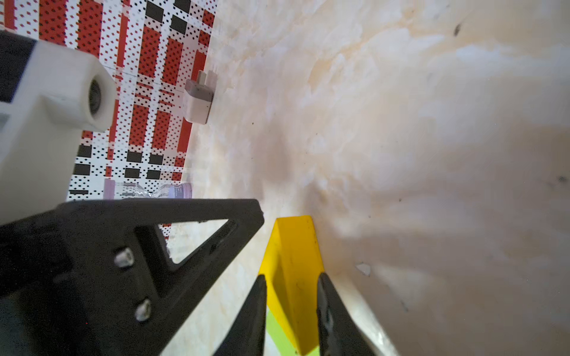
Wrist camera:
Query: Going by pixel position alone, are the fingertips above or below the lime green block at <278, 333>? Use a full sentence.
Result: In the picture, the fingertips are above the lime green block at <278, 333>.
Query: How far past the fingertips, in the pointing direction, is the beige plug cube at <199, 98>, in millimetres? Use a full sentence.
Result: Depth-wise, along the approach, the beige plug cube at <199, 98> lies in front of the fingers by 204 mm.
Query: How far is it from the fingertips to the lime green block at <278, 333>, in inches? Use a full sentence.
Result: From the fingertips, the distance to the lime green block at <278, 333> comes to 1.1 in.
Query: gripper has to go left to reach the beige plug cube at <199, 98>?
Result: yes
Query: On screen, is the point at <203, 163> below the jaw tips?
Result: No.
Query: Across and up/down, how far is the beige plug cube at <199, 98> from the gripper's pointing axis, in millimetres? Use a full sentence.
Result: To line the gripper up with the beige plug cube at <199, 98> in its own frame, it should move 112 mm to the left and 56 mm up.
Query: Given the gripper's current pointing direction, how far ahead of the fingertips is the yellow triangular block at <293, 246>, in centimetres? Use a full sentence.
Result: The yellow triangular block at <293, 246> lies ahead of the gripper tips, along the gripper axis, by 1.6 cm.
